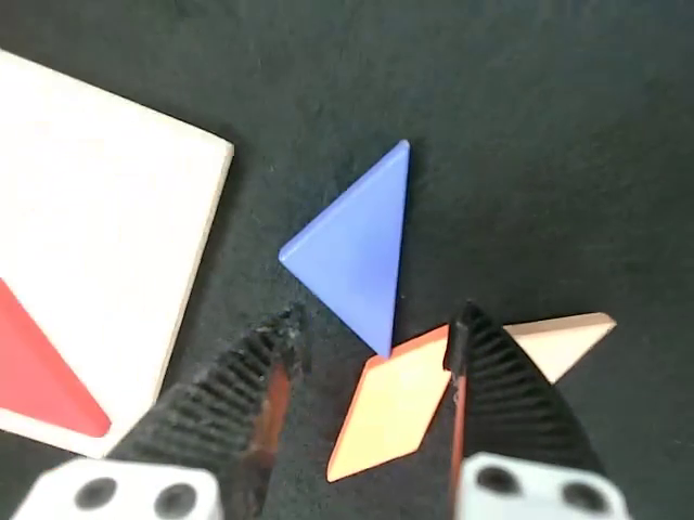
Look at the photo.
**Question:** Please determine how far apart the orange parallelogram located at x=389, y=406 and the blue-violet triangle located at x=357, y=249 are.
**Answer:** 5.7 cm.

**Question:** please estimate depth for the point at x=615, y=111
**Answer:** 13.3 cm.

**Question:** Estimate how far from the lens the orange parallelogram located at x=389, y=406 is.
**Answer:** 16.3 cm.

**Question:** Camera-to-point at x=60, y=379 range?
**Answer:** 16.4 cm.

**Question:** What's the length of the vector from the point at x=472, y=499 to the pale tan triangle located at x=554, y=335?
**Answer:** 9.1 cm.

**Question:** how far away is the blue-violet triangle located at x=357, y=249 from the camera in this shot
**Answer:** 14.3 cm.

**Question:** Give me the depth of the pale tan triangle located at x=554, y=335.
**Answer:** 15.1 cm.

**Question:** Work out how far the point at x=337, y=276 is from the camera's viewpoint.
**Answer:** 14.6 cm.

